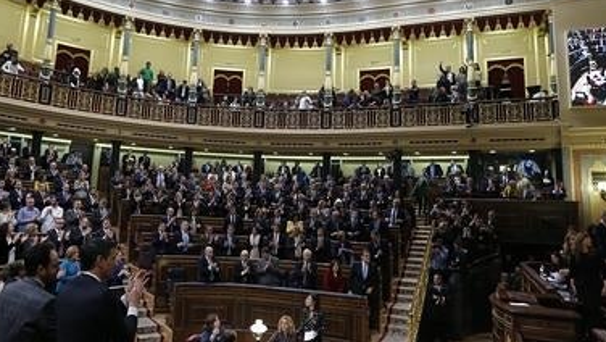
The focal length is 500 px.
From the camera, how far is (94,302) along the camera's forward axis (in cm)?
252

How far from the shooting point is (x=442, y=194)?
1487 centimetres

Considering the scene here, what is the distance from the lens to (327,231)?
10.8 meters

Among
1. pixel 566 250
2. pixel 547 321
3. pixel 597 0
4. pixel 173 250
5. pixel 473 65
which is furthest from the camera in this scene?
pixel 473 65

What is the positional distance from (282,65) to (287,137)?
411 cm

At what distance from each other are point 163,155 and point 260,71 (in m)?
5.17

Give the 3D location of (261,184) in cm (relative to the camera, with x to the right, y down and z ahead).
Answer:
(-122, 40, 1460)

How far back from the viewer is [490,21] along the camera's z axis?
17805 millimetres

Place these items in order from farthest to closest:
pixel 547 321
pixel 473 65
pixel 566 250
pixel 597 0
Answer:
pixel 473 65 > pixel 597 0 > pixel 566 250 > pixel 547 321

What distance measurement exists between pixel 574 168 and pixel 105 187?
13612 millimetres

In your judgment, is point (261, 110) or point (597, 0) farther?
point (261, 110)

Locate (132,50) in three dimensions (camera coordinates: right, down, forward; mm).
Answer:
(-6750, -4751, 19412)

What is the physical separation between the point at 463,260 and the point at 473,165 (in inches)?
257

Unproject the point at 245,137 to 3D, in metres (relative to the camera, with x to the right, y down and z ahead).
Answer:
(-2.15, -1.23, 18.45)

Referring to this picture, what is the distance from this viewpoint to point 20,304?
272cm

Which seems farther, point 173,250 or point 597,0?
point 597,0

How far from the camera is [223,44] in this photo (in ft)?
68.0

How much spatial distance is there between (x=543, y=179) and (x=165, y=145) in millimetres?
12388

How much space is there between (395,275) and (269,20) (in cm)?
1307

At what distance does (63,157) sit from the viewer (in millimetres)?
15619

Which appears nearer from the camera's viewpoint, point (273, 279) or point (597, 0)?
point (273, 279)

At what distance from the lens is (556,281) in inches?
297

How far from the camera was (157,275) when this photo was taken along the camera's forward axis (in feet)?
32.7
